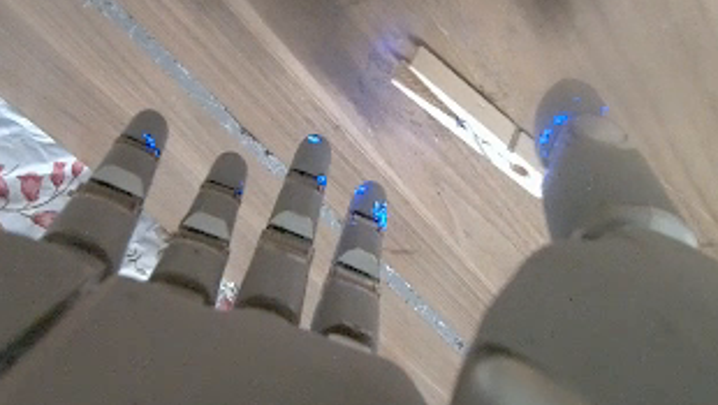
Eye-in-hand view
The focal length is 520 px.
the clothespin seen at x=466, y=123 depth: 202 mm
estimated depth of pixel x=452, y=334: 381 mm
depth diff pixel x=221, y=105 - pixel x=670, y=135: 108 mm
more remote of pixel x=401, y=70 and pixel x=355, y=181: pixel x=355, y=181
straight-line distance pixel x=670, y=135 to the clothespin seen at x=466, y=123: 67 mm
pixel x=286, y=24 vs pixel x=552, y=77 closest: pixel x=552, y=77
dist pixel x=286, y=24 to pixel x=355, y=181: 94 mm
